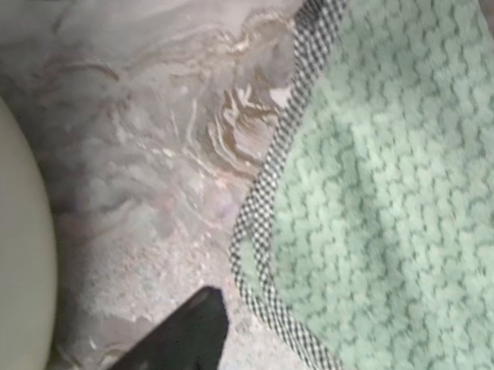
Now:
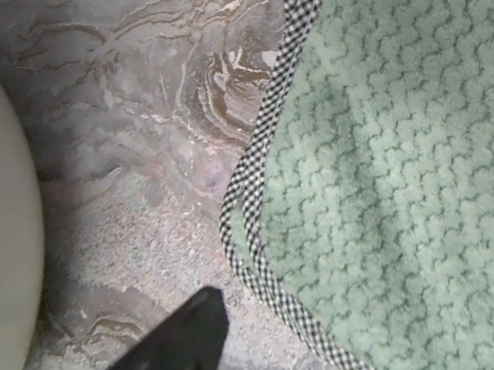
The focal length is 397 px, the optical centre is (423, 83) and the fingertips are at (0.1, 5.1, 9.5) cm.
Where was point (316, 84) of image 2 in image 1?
[323, 123]
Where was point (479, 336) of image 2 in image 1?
[478, 358]
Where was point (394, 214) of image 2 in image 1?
[397, 244]
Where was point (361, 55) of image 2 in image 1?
[366, 96]
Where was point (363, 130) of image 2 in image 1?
[366, 165]
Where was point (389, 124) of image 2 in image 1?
[391, 159]
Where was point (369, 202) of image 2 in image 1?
[373, 232]
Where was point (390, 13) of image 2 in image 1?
[392, 57]
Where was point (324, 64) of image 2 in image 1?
[330, 105]
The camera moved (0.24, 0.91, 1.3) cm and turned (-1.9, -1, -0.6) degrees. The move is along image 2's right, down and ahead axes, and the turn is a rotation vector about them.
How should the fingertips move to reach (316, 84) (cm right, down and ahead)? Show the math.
In image 1: (323, 123)
Lens distortion: small, but non-square pixels can throw off triangulation
Estimated depth ≈ 16.1 cm
Right of the camera = (x - centre x) · depth / focal length = (316 - 423) · 16.1 / 397 = -4.3 cm
Down from the camera = (y - centre y) · depth / focal length = (84 - 83) · 16.1 / 397 = 0.0 cm
Offset = (right, down, depth) - fingertips = (-4.3, 0.0, 16.1) - (0.1, 5.1, 9.5) = (-4.4, -5.1, 6.6) cm
Between the fingers? no
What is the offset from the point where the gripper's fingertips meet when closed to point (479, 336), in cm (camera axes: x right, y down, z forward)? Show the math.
In image 1: (478, 358)
Lens distortion: small
With the camera's turn undone = (478, 358) rotated by (1.9, 1, 0.6) degrees = (481, 340)
Parallax in y = 340 - 336 = 4 px, too small to triangulate
Estimated depth ≈ 15.2 cm
Right of the camera ≈ 2.2 cm
Down from the camera ≈ 9.1 cm
Offset = (right, down, depth) - fingertips = (2.2, 9.1, 15.2) - (0.1, 5.1, 9.5) = (2.1, 4.0, 5.7) cm
Between the fingers? no
